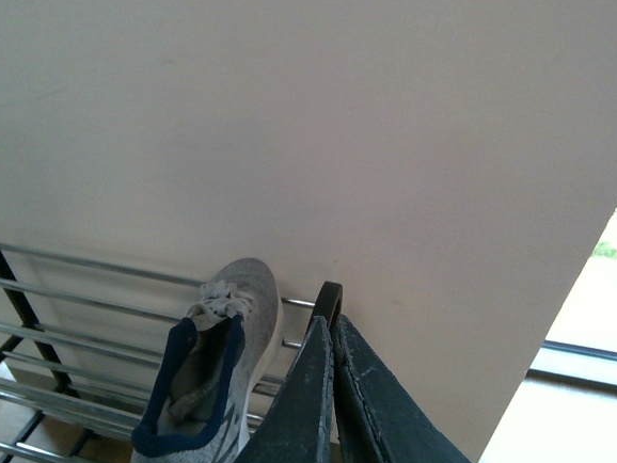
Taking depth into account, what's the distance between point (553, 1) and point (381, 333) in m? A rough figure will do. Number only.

0.39

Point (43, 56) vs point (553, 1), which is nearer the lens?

point (553, 1)

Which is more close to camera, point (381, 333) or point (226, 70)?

point (226, 70)

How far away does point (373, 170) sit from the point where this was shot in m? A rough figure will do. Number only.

0.42

